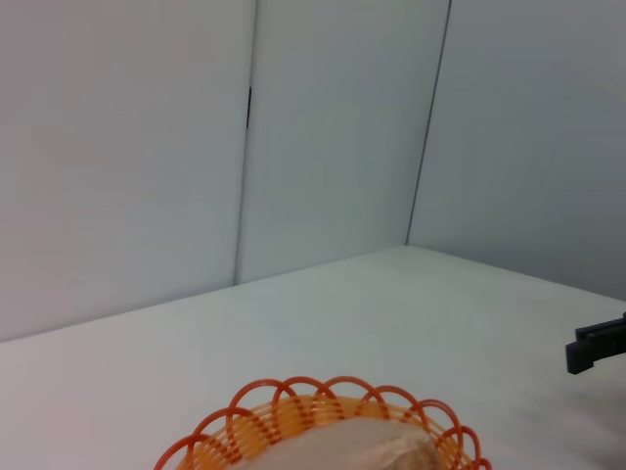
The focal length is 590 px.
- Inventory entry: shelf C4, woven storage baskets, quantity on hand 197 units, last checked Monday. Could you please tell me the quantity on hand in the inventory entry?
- 197 units
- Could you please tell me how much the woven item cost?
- The photo doesn't show what it cost, so I can't tell.
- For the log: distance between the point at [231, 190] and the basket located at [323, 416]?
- ~34.0 centimeters
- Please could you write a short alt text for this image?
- A looped-rim orange basket with pale contents on a white surface in front of plain panels.
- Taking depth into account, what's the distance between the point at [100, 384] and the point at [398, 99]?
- ~61.8 centimeters
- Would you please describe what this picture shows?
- An orange and yellow basket with a looped rim holds something pale and beige on a white surface, with plain pale panels behind it and part of a black object at the right edge.
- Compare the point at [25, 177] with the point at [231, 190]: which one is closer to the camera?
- the point at [25, 177]
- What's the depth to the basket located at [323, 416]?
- ~35.8 centimeters
